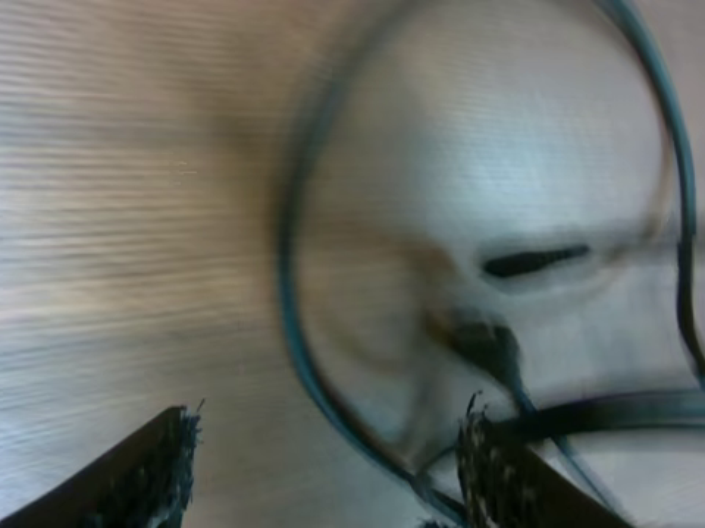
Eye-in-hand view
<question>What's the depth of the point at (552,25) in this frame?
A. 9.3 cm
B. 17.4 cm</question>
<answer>B</answer>
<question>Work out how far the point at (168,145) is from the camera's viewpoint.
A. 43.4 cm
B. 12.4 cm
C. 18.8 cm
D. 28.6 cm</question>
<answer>B</answer>
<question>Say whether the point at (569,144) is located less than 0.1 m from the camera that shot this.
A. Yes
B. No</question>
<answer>B</answer>
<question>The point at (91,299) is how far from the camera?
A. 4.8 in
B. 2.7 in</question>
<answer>A</answer>
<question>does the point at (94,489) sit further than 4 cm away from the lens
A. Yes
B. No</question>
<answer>A</answer>
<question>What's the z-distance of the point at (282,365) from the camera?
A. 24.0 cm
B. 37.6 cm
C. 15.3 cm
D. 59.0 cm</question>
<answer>C</answer>
